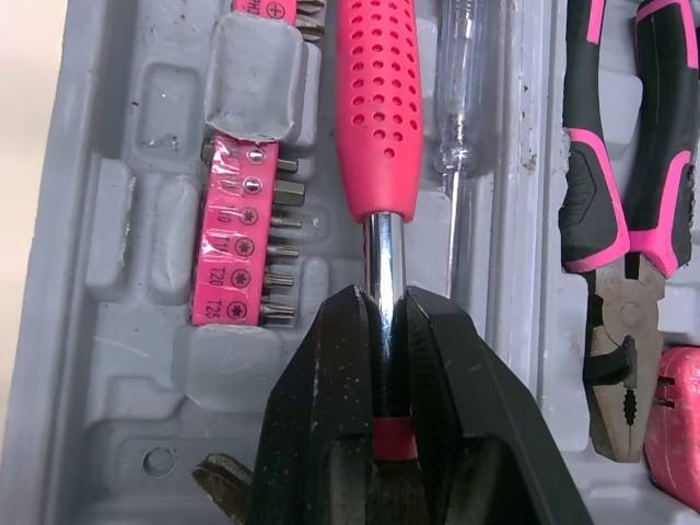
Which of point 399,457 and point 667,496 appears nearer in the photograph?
point 399,457

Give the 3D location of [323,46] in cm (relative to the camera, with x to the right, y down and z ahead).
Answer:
(-0.8, -6.2, 11.9)

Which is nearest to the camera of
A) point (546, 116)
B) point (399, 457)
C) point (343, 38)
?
point (399, 457)

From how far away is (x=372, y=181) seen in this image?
0.10 metres

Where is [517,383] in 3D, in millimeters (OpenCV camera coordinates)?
(25, 18, 66)

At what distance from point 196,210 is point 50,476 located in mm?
67

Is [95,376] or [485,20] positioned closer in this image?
[95,376]

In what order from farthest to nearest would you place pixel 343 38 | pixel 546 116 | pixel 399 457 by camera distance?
pixel 546 116 → pixel 343 38 → pixel 399 457

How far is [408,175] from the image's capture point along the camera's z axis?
101mm

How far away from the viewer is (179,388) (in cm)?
10.3

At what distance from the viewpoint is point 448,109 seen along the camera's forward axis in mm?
127

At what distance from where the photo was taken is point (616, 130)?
14.3 centimetres

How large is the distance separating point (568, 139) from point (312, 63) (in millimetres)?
80

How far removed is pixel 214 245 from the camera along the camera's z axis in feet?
0.34

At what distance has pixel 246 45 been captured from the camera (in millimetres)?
107

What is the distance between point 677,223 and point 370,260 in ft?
0.35

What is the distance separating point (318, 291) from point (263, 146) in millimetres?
40

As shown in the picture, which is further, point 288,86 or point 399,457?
point 288,86

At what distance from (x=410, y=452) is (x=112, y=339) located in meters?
0.07

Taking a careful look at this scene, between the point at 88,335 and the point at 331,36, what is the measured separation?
0.10m

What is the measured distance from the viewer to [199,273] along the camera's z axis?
0.10 metres

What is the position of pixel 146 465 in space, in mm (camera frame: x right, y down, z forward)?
(-51, 49, 105)

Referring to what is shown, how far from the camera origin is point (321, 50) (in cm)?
11.9
